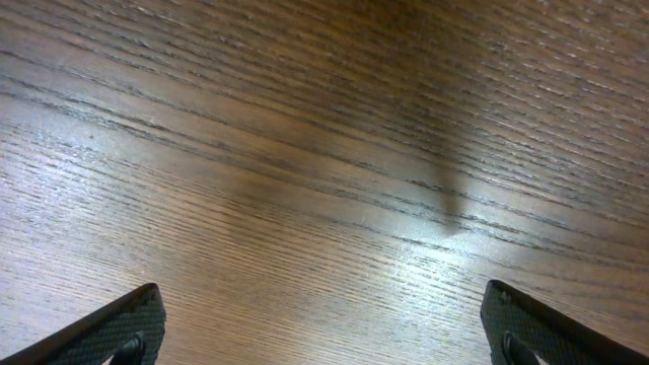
Question: From the camera, how far is point (522,224)?
1. 10.3 cm
2. 7.2 cm
Answer: 1. 10.3 cm

Question: From the camera, how far is point (430,44)?
1. 16.8 cm
2. 3.6 cm
3. 7.7 cm
Answer: 3. 7.7 cm

Question: From the camera, how far is point (557,141)?
1. 8.9 cm
2. 4.4 cm
Answer: 1. 8.9 cm

Question: From the camera, how far is point (573,159)?
1. 5.1 cm
2. 9.1 cm
Answer: 2. 9.1 cm

Question: From the camera, how far is point (190,165)?
1. 9.7 cm
2. 4.5 cm
3. 20.7 cm
Answer: 1. 9.7 cm

Question: From the camera, how far is point (616,42)?
1. 48.3 cm
2. 14.0 cm
3. 26.0 cm
4. 7.6 cm
Answer: 4. 7.6 cm

